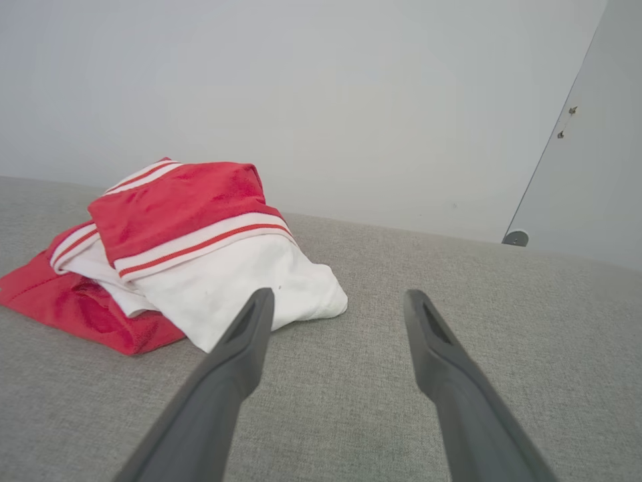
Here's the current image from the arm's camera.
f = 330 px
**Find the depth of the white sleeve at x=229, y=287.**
The estimated depth of the white sleeve at x=229, y=287 from the camera is 0.211 m.

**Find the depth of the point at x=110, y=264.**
The estimated depth of the point at x=110, y=264 from the camera is 0.211 m.

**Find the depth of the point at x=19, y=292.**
The estimated depth of the point at x=19, y=292 from the camera is 0.237 m.

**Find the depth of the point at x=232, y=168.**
The estimated depth of the point at x=232, y=168 from the camera is 0.258 m.

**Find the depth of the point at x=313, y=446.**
The estimated depth of the point at x=313, y=446 from the camera is 0.175 m.

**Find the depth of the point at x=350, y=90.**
The estimated depth of the point at x=350, y=90 from the camera is 0.486 m.

